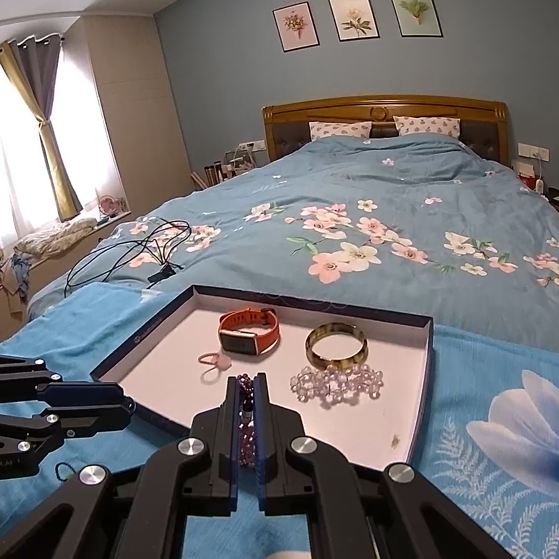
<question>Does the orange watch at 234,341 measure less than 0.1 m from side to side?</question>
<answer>Yep.</answer>
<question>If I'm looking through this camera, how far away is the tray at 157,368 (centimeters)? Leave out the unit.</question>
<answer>33.4</answer>
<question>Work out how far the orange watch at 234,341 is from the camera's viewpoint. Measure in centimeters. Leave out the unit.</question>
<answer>32.2</answer>
